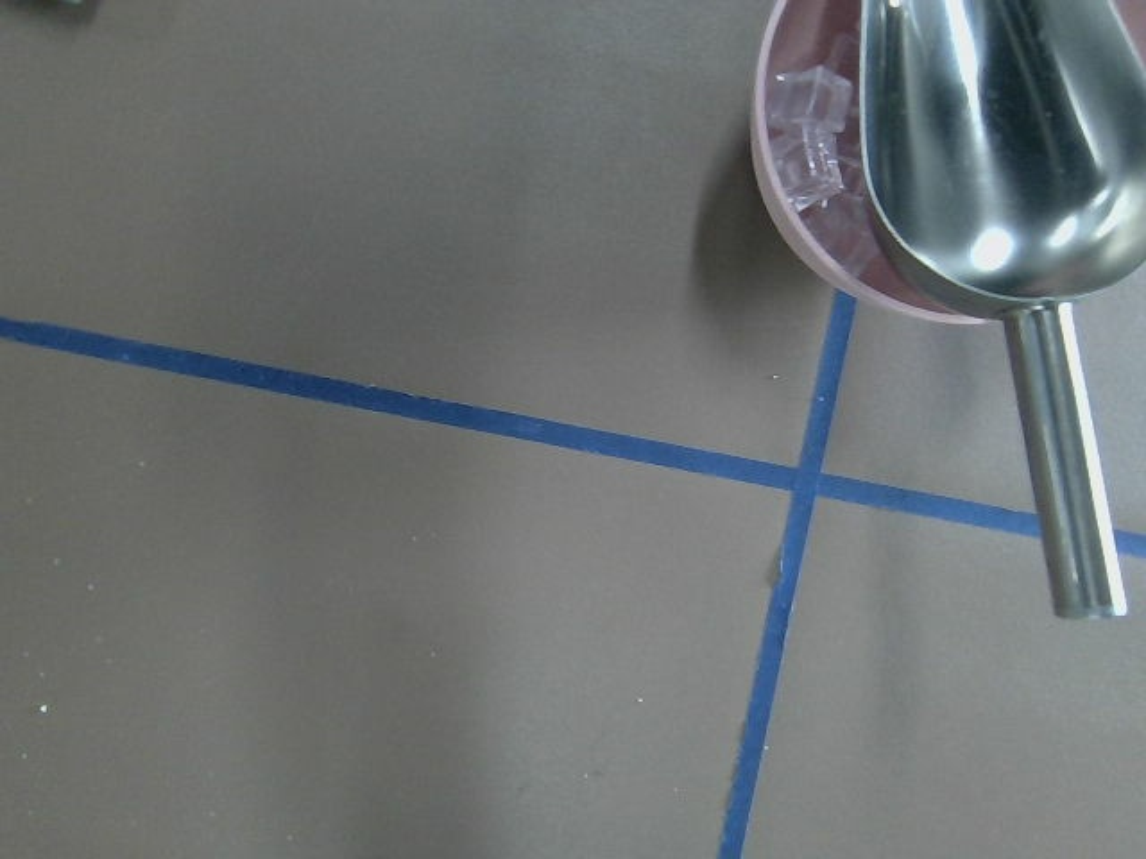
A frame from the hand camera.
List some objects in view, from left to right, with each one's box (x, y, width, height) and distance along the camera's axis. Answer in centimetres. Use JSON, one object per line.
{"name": "clear plastic cube", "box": [766, 66, 86, 66], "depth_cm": 30.9}
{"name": "clear plastic cube", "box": [770, 125, 75, 86], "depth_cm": 31.1}
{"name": "metal scoop", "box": [861, 0, 285, 617], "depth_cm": 26.3}

